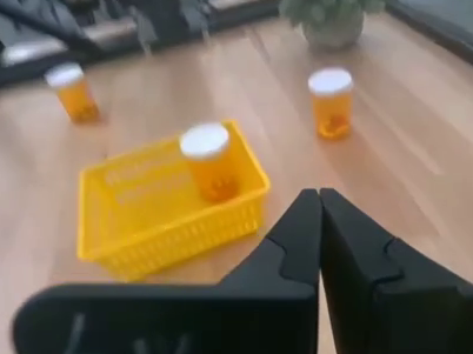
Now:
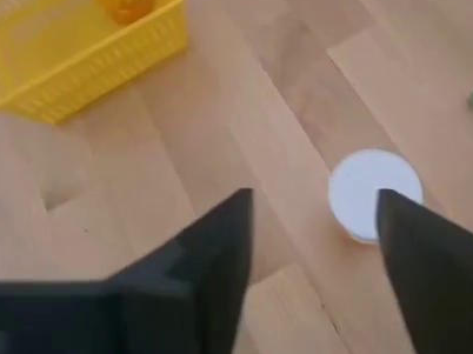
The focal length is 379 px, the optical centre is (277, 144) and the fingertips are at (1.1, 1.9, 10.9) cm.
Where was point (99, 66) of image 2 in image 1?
[184, 235]
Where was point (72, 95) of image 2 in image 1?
[153, 257]
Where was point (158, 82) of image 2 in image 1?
[228, 257]
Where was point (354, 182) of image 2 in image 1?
out of view
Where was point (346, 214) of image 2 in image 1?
out of view
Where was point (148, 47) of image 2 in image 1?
[228, 225]
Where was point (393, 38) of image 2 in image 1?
[454, 247]
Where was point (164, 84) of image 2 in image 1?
[233, 259]
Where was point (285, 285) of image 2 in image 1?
out of view
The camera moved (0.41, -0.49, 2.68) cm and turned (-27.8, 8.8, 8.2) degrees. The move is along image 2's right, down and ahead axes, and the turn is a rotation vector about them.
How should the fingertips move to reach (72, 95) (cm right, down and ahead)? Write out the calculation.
In image 1: (153, 257)
Lens distortion: small, but there's too little parallax to triangulate reliably
Depth by eye ≈ 25.8 cm
Right of the camera = (x − centre x) × depth ÷ focal length = (72 − 277) × 25.8 ÷ 379 = -14.0 cm
Down from the camera = (y − centre y) × depth ÷ focal length = (95 − 144) × 25.8 ÷ 379 = -3.3 cm
Offset = (right, down, depth) − fingertips = (-14.0, -3.3, 25.8) − (1.1, 1.9, 10.9) = (-15.1, -5.2, 14.9) cm
Between the fingers? no
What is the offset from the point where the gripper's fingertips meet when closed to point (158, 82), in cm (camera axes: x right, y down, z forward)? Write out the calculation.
In image 1: (228, 257)
Lens distortion: small, but there's too little parallax to triangulate reliably
Depth by eye ≈ 28.6 cm
Right of the camera = (x − centre x) × depth ÷ focal length = (158 − 277) × 28.6 ÷ 379 = -9.0 cm
Down from the camera = (y − centre y) × depth ÷ focal length = (82 − 144) × 28.6 ÷ 379 = -4.7 cm
Offset = (right, down, depth) − fingertips = (-9.0, -4.7, 28.6) − (1.1, 1.9, 10.9) = (-10.1, -6.6, 17.7) cm
Between the fingers? no
